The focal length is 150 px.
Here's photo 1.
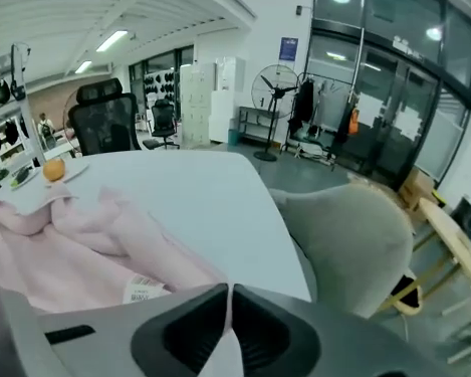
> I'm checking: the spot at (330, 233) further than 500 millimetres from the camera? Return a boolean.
false
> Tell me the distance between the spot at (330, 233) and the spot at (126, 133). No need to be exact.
It's about 1371 millimetres.
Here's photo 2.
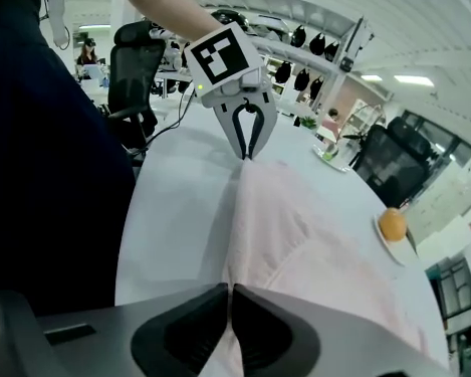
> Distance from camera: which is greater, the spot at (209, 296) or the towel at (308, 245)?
It's the towel at (308, 245).
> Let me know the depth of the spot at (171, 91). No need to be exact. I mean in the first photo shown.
Roughly 3943 millimetres from the viewpoint.
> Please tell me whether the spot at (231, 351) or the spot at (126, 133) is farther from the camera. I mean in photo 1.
The spot at (126, 133) is further away.
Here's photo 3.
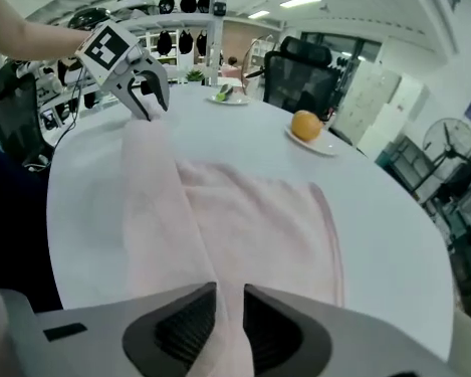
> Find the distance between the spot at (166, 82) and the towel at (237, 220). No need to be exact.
Roughly 306 millimetres in a straight line.
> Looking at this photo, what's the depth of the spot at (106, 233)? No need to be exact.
Looks like 143 millimetres.
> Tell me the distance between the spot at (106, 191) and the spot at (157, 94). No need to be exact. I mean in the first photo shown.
My estimate is 5451 millimetres.
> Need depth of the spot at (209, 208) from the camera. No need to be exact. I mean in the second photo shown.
About 216 millimetres.
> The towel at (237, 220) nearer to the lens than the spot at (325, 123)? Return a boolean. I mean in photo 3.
true
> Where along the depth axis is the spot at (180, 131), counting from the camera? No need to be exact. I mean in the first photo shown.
About 3606 millimetres.
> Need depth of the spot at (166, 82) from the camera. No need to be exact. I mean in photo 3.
It's roughly 269 millimetres from the lens.
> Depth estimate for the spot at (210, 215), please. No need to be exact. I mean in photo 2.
Approximately 207 millimetres.
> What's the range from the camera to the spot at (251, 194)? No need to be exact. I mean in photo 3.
It's about 211 millimetres away.
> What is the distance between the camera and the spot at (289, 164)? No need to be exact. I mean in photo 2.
I'd estimate 381 millimetres.
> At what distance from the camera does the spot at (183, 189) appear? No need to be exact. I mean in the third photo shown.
It's 201 millimetres away.
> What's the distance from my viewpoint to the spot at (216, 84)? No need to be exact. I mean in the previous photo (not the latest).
I'd say 183 millimetres.
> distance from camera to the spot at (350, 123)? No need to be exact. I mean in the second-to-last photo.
About 4632 millimetres from the camera.
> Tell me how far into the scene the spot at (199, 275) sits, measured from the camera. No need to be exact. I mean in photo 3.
Roughly 129 millimetres from the viewpoint.
